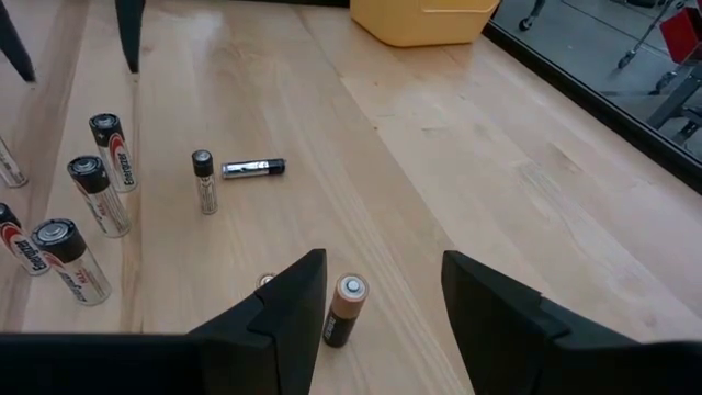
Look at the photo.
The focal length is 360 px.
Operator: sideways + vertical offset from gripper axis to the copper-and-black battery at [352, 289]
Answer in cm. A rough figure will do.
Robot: 1 centimeter left; 3 centimeters down
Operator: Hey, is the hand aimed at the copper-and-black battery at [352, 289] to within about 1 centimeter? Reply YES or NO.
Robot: NO
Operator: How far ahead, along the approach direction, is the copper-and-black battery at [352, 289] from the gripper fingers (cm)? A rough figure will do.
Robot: 3 centimeters
